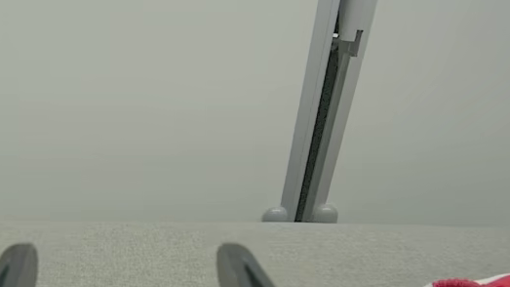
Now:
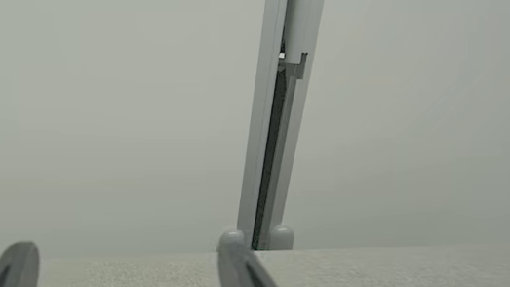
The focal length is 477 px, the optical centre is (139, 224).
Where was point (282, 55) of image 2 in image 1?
[336, 34]
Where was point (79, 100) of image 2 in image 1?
[132, 70]
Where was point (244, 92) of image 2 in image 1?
[296, 67]
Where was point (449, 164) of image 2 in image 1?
[503, 149]
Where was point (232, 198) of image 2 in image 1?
[278, 174]
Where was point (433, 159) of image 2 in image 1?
[487, 143]
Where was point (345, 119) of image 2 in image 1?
[398, 98]
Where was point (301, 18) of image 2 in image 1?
out of view
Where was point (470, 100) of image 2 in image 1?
out of view
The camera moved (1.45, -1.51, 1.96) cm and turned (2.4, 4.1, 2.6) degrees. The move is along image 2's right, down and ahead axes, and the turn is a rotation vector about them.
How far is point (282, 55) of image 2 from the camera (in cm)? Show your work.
Match in image 1: (336, 34)
Lens distortion: small
Without the rotation = (336, 34) rotated by (-2.4, -4.1, -2.6) degrees = (287, 54)
Disparity in x = 287 − 282 = 5 px, too small to triangulate
Depth ≈ 66.3 cm
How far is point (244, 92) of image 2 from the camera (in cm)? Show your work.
Match in image 1: (296, 67)
Lens distortion: small
Without the rotation = (296, 67) rotated by (-2.4, -4.1, -2.6) degrees = (251, 86)
Disparity in x = 251 − 244 = 7 px, too small to triangulate
Depth ≈ 65.7 cm
